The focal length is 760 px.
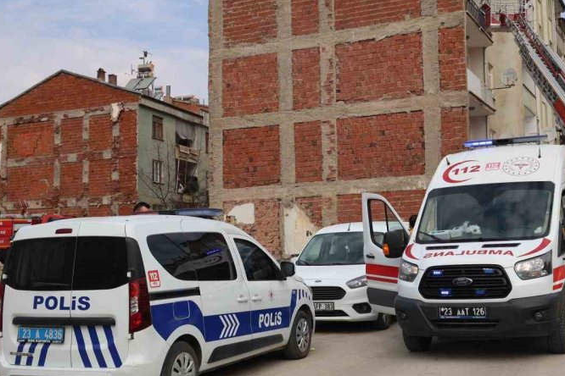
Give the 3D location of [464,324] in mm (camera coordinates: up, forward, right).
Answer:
(-1640, 9005, 2179)

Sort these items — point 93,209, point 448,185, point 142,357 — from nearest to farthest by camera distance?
point 142,357 < point 448,185 < point 93,209

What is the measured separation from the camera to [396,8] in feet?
89.8

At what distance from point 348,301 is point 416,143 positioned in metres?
15.5

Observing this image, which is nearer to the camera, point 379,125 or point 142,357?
point 142,357

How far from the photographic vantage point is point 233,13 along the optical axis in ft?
100

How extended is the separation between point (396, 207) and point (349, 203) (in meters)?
1.92

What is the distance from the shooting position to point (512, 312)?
8745 millimetres

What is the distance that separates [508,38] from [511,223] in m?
29.6

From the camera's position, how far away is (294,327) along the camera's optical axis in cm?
991

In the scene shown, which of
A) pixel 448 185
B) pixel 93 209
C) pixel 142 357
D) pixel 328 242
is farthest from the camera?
pixel 93 209

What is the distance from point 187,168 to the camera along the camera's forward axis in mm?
53879

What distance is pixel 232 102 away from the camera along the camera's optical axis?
30.4 m

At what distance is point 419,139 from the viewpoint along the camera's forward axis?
26.6 meters

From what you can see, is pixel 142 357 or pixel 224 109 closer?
pixel 142 357

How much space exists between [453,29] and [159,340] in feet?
70.9

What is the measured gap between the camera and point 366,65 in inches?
1098

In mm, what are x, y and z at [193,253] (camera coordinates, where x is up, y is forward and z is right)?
(-693, 8065, -932)

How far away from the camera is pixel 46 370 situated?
727 cm

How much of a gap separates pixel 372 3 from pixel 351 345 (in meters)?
19.3

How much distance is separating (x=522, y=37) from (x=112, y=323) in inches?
1002

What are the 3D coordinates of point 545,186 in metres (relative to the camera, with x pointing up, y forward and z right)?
(0.02, 9.92, 3.48)
